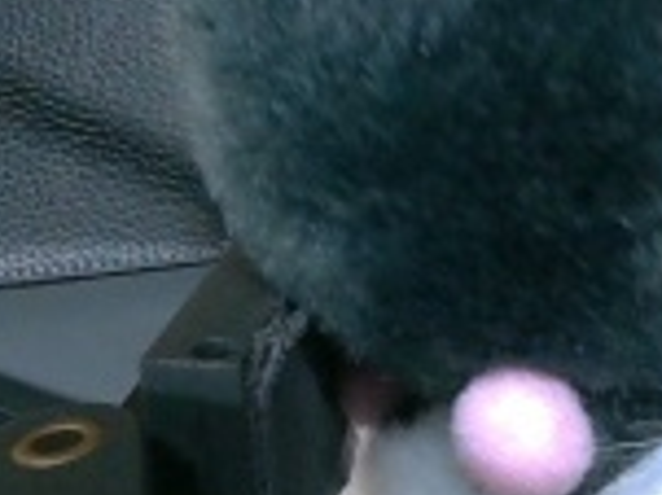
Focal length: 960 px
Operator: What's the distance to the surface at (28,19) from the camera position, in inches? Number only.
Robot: 8.8
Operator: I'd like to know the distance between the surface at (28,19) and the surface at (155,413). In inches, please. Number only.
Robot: 6.7
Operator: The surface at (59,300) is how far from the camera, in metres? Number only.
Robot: 0.236
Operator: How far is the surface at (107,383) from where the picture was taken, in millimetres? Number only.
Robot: 233
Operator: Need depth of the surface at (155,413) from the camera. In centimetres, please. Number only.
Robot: 7.5
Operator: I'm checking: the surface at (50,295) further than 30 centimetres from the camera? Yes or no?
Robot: no
